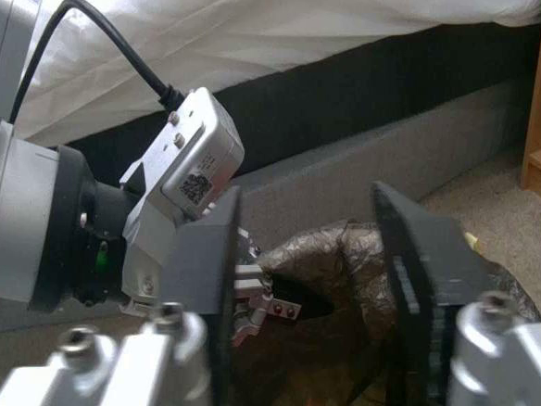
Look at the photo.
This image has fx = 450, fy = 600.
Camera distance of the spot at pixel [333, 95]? 842 millimetres.
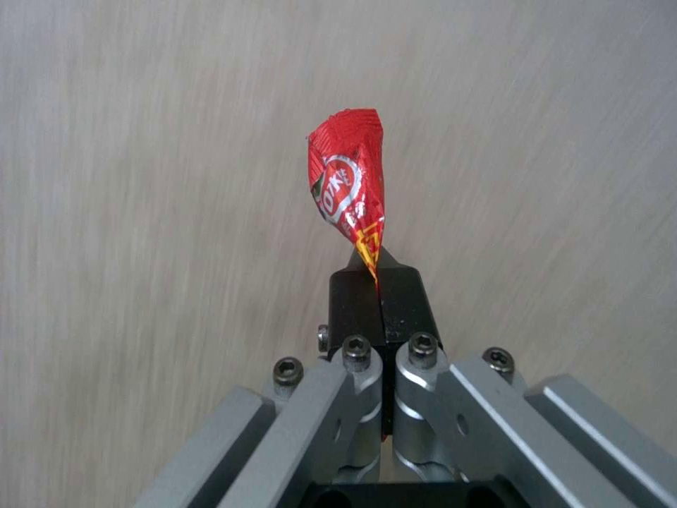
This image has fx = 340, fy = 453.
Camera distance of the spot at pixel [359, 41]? 278 millimetres.
